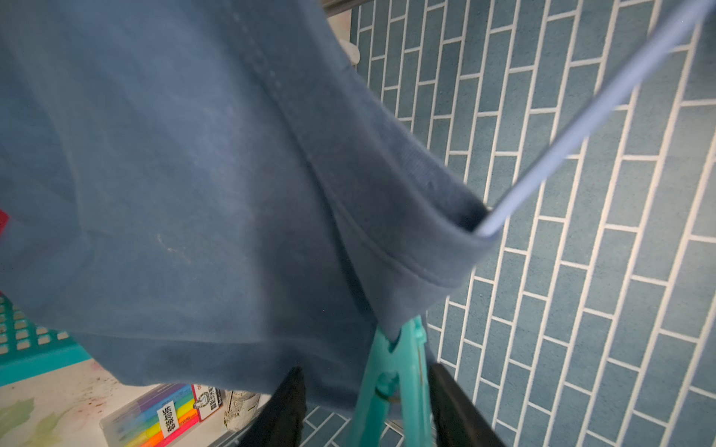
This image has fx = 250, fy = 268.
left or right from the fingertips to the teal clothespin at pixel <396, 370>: right
